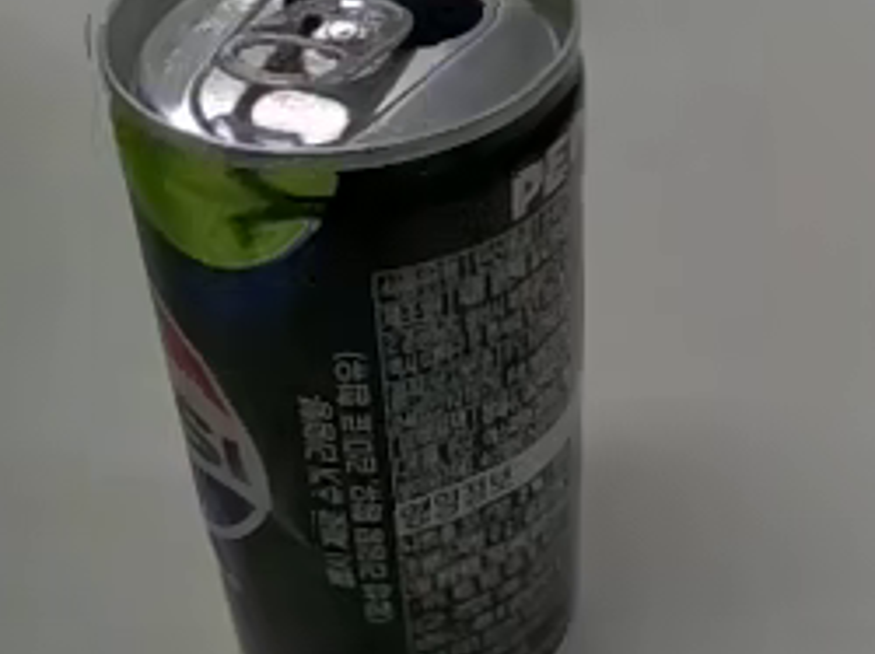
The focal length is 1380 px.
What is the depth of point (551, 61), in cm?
14.7
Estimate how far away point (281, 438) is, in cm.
15.8
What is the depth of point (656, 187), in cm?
29.2
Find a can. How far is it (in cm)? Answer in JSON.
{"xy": [362, 351], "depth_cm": 14.9}
